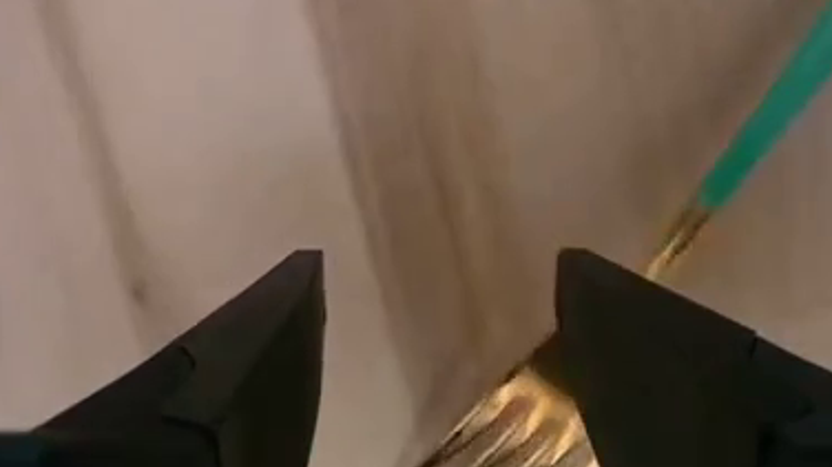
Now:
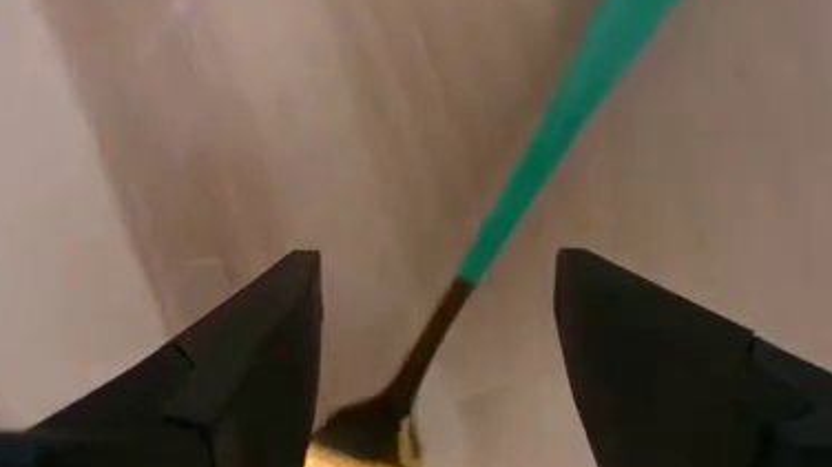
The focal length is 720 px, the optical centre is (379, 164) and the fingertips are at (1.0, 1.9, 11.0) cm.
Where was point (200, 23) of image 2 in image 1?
out of view
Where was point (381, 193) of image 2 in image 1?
[609, 106]
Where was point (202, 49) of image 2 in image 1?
out of view
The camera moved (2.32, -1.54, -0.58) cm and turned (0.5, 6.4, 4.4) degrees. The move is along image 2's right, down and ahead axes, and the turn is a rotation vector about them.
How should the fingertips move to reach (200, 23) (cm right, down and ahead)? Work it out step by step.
In image 1: out of view, so can't triangulate
Estimated depth ≈ 12.2 cm
Right of the camera = (x - centre x) · depth / focal length = (200 - 379) · 12.2 / 720 = -3.0 cm
Down from the camera = (y - centre y) · depth / focal length = (23 - 164) · 12.2 / 720 = -2.4 cm
Offset = (right, down, depth) - fingertips = (-3.0, -2.4, 12.2) - (1.0, 1.9, 11.0) = (-4.0, -4.3, 1.2) cm
Is that point where the fingertips would close? no
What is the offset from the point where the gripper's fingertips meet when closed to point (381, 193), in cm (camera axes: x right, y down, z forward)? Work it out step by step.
In image 1: (609, 106)
Lens distortion: small
With the camera's turn undone = (609, 106) rotated by (-0.5, -6.4, -4.4) degrees = (518, 100)
Shift in x = 518 - 381 = 137 px
Pixels from centre = 518 - 379 = 139 px
Depth = (focal length · move right - pixels from centre · move ahead) / shift = (720 · 2.32 - 139 · (-0.58)) / 137 = (1670.4 - (-80.62)) / 137 = 1751.02 / 137 = 12.8 cm
Right of the camera = (x - centre x) · depth / focal length = (381 - 379) · 12.8 / 720 = 0.0 cm
Down from the camera = (y - centre y) · depth / focal length = (193 - 164) · 12.8 / 720 = 0.5 cm
Offset = (right, down, depth) - fingertips = (0.0, 0.5, 12.8) - (1.0, 1.9, 11.0) = (-1.0, -1.4, 1.8) cm
Is that point where the fingertips would close? no
